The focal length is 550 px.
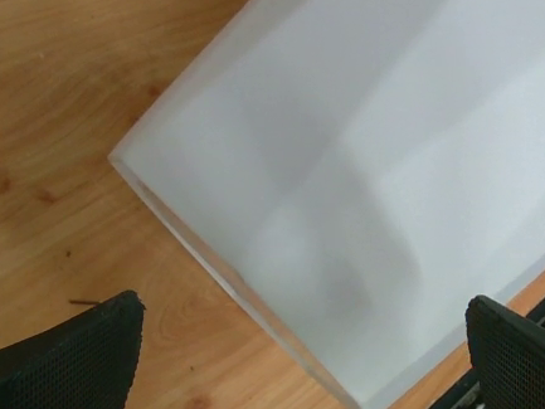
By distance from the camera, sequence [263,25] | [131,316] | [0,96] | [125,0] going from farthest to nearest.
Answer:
[125,0]
[0,96]
[263,25]
[131,316]

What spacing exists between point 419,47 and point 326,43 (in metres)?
0.030

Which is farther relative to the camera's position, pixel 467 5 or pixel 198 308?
pixel 198 308

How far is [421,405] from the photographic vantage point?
38.1 centimetres

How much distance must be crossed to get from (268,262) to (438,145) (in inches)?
2.52

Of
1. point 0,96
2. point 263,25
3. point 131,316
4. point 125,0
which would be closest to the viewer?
point 131,316

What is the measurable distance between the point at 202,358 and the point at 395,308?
0.166 meters

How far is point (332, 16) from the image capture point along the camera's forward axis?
16.6cm

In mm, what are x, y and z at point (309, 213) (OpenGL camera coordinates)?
(11, -3, -165)

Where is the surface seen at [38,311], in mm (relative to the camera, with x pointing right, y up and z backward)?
(-116, -53, -274)

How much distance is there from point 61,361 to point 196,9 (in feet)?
0.817

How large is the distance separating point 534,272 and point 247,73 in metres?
0.128

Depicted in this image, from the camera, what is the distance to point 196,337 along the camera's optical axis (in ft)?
1.014

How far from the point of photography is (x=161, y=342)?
30.0 centimetres

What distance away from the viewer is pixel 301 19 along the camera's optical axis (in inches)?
6.47

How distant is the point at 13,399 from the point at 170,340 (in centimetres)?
22.3

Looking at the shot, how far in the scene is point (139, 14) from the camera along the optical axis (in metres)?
0.295

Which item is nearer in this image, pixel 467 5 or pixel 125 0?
pixel 467 5

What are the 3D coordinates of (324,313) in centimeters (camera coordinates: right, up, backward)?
(1.7, -3.5, -17.1)

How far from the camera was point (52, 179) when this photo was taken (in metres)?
0.277

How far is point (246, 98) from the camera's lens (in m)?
0.163

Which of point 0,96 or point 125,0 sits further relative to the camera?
point 125,0

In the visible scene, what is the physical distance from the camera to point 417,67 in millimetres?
168
